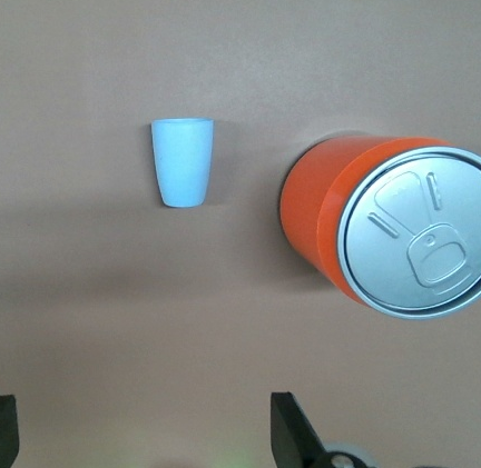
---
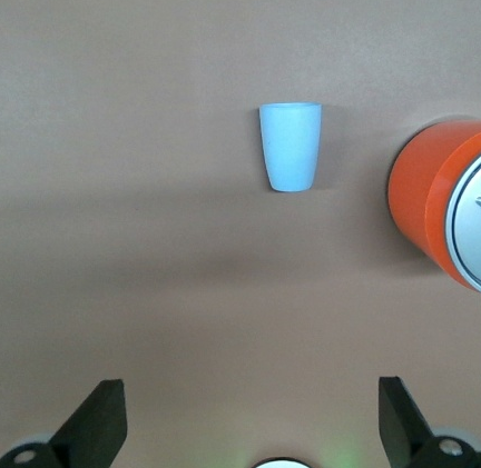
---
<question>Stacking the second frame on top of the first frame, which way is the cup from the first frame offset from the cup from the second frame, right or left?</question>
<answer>left</answer>
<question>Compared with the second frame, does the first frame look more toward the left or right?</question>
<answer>right</answer>
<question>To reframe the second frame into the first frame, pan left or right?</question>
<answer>right</answer>
